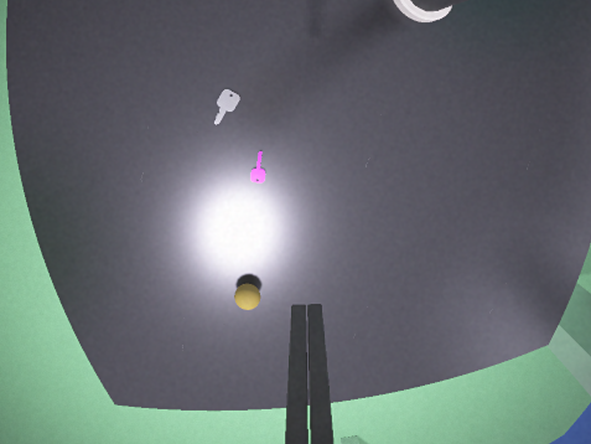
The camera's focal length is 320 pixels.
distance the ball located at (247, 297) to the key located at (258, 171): 18 cm
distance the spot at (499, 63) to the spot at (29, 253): 174 cm
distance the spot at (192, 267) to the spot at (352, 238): 24 cm
